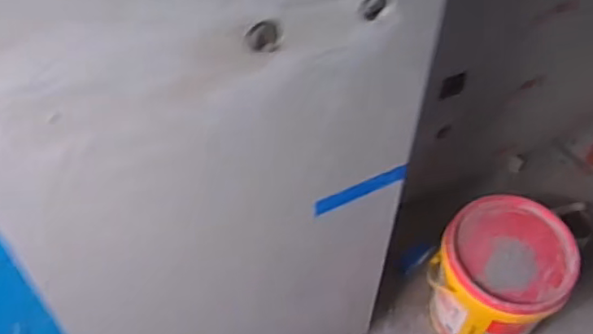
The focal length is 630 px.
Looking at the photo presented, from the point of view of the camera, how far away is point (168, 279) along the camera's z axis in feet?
3.748

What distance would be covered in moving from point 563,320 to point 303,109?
110.3 cm

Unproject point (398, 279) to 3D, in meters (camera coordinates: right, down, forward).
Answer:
(0.288, 0.316, 1.731)

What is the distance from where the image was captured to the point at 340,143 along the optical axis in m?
0.951

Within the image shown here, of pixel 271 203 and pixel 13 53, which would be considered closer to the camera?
pixel 13 53

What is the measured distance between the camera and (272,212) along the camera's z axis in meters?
1.023

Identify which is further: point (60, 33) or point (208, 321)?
point (208, 321)

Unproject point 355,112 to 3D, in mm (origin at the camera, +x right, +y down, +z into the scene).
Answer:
(86, -79, 908)

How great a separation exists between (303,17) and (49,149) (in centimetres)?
31.4

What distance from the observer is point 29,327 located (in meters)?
0.960

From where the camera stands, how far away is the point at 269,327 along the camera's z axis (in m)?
1.356

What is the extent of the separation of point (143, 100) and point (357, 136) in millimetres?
344

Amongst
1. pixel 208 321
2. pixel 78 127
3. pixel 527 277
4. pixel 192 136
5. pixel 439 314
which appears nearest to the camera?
pixel 78 127

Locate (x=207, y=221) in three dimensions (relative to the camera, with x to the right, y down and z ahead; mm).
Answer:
(-139, 87, 1019)

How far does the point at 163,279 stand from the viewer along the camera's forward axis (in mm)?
1140

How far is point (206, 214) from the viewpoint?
1001 mm

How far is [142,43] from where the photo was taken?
26.80 inches

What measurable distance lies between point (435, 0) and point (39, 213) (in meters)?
0.551

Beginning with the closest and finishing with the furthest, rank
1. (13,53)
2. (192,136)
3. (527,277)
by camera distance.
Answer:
1. (13,53)
2. (192,136)
3. (527,277)

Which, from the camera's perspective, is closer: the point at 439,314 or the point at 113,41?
the point at 113,41

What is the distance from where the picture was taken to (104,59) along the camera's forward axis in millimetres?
671

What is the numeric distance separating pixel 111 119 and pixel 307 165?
1.070ft

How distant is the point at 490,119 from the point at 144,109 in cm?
127.2
